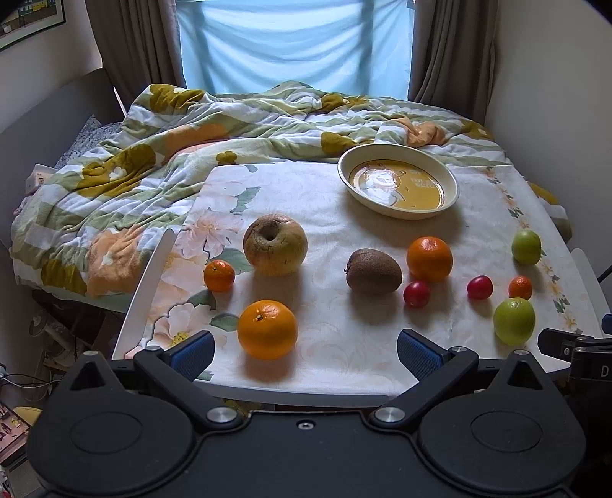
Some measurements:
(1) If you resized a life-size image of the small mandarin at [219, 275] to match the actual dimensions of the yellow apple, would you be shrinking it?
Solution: No.
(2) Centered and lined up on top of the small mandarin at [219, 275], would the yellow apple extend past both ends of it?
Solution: Yes.
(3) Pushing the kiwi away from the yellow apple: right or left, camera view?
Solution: Right.
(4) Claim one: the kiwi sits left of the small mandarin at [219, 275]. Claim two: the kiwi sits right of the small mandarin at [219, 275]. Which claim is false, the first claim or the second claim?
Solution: The first claim.
